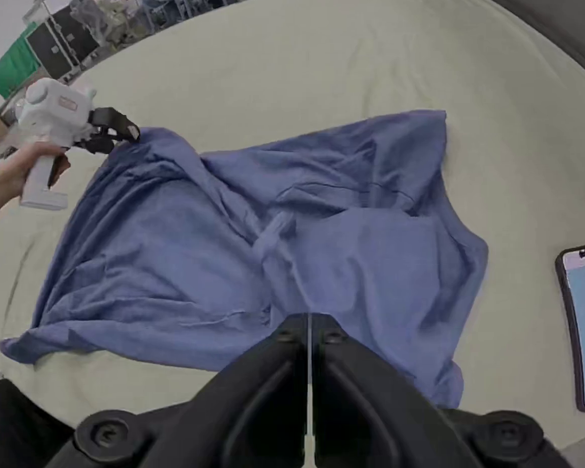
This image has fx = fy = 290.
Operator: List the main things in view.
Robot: In view are a blue cloth, a cream surface, a hand holding a white device with black jaws, a phone, black gripper fingers, and some clutter with something green in the top left corner.
Operator: Which is nearest the camera out of the crumpled shirt at (244, 248) and pixel (298, 146)? Return JSON.
Robot: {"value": "crumpled shirt at (244, 248)"}
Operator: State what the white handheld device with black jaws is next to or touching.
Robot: The black jaws of the white handheld device are at the upper-left edge of the crumpled blue cloth.
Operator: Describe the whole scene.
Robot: A crumpled blue cloth is spread over a cream-coloured surface, with a hand at the left holding a white device whose black jaws are at the cloth's edge. Black gripper fingers reach in from the bottom, and a phone is partly visible at the right. Some cluttered items, including something green, are in the top left corner.
